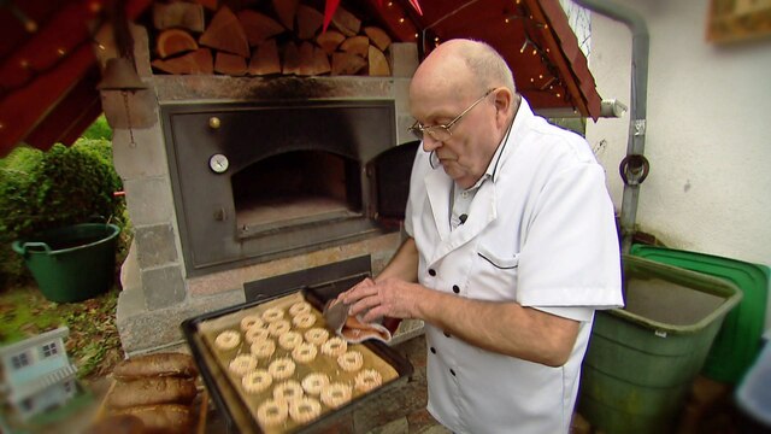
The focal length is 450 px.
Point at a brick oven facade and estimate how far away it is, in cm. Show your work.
Position in the image: (162, 209)
Endpoints: (118, 300), (412, 45)
Apparent span = sqrt((412 - 118)**2 + (300 - 45)**2) = 389 px
Actual span ~ 146.0 cm
Distance = focal length * actual span / apparent span = 450 * 146.0 / 389 = 168.9 cm
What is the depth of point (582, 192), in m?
1.020
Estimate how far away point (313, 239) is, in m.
2.012
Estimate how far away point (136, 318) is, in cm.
168.9
